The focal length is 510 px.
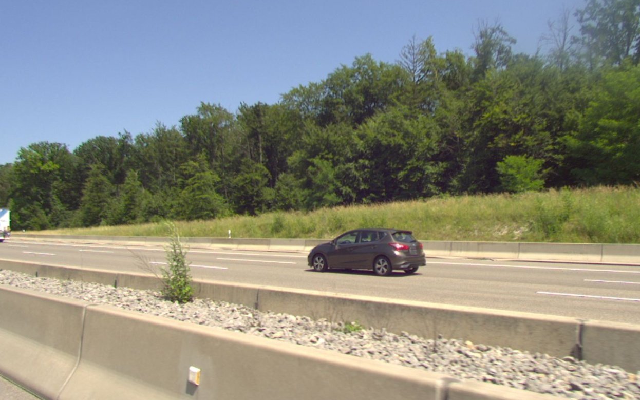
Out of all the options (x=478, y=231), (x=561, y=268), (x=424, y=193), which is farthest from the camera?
(x=424, y=193)

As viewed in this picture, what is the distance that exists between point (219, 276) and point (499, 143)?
32359 millimetres

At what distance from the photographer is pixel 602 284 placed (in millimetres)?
13172

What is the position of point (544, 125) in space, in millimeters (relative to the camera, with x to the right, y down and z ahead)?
(19539, -6312, 44128)

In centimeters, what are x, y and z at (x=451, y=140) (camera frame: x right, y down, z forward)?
(1319, -574, 5100)

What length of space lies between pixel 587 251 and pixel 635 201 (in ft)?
24.9

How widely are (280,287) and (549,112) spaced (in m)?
36.9

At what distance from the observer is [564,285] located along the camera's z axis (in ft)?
41.7

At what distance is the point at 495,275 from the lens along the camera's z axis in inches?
633

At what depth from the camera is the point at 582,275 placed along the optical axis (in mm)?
15797

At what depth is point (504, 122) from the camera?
148ft

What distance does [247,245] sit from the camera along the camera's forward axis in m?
37.0

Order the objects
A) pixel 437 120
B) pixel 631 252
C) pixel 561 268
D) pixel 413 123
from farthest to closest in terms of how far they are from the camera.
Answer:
pixel 437 120 > pixel 413 123 > pixel 631 252 > pixel 561 268

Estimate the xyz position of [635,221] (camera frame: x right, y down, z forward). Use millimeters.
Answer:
(14680, 944, 23328)

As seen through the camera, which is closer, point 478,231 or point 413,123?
point 478,231

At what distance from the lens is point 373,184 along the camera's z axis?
2046 inches

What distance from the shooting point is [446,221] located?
32.3m

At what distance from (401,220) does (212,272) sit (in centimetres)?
1854

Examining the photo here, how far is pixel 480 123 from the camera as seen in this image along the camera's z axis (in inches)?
2103

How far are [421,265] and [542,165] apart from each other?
3069 cm

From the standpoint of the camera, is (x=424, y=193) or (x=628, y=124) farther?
(x=424, y=193)

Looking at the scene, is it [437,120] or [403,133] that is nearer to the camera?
[403,133]

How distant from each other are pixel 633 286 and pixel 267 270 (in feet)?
40.0
